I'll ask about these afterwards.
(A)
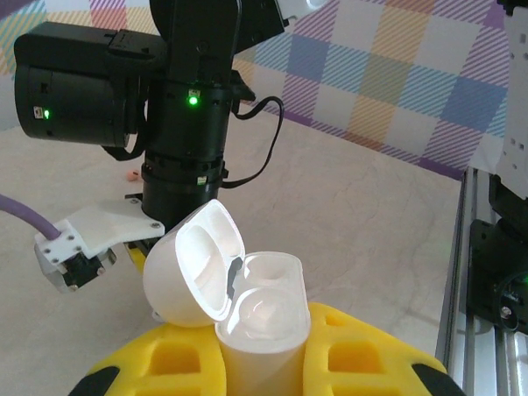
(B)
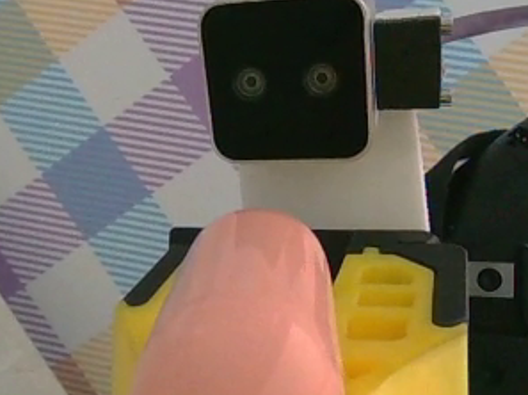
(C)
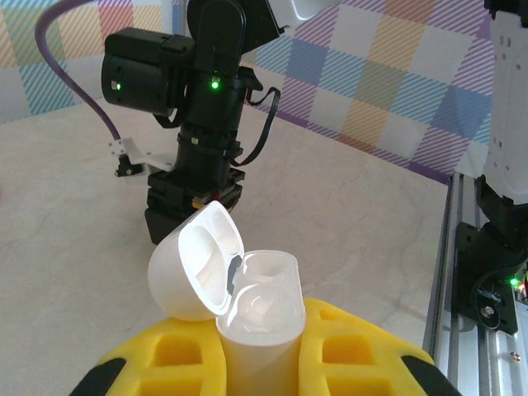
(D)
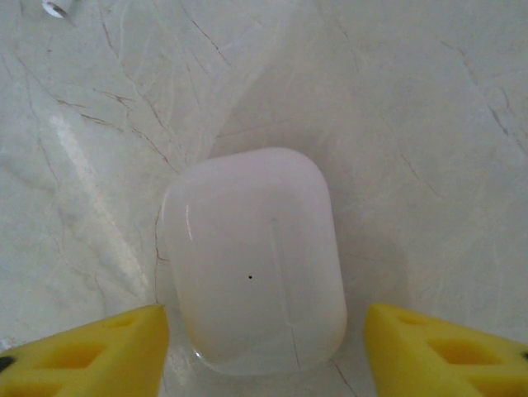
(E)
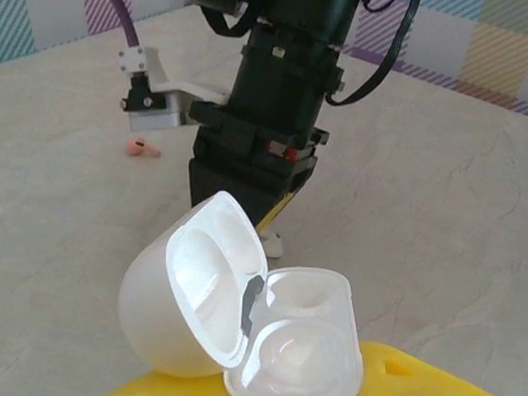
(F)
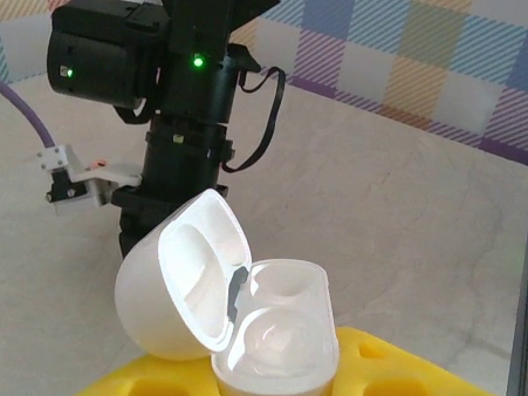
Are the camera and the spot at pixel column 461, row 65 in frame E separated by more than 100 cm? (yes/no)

No

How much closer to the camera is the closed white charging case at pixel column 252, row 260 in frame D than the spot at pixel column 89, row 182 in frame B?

65.9 cm

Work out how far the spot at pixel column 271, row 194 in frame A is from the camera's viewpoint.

52.7 cm

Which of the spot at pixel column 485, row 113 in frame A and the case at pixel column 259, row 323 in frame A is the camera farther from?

The spot at pixel column 485, row 113 in frame A

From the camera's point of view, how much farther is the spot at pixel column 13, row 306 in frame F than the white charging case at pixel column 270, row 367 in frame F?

29.1 cm

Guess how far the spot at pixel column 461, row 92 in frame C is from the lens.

63.5 cm

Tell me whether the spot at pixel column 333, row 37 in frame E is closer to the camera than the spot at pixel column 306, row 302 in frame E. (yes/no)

No

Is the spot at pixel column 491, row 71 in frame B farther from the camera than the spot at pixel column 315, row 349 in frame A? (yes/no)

Yes

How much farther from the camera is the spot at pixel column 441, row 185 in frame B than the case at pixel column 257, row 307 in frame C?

17.2 cm

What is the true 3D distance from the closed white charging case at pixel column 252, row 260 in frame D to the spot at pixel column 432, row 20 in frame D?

8.2 cm

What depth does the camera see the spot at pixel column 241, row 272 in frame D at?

8.1 cm

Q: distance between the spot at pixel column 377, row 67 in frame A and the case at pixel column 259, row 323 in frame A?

73.9 cm

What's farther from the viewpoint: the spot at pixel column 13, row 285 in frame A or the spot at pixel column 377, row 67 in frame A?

The spot at pixel column 377, row 67 in frame A

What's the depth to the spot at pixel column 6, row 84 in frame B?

74.3 cm

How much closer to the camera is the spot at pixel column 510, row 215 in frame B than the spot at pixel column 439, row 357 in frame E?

9.1 cm

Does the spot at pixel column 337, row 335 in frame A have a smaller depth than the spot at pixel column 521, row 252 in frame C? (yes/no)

Yes

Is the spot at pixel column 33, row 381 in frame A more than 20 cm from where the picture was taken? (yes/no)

Yes

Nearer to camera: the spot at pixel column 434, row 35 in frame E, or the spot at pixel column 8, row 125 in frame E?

The spot at pixel column 8, row 125 in frame E

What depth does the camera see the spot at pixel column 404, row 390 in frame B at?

10.7 cm

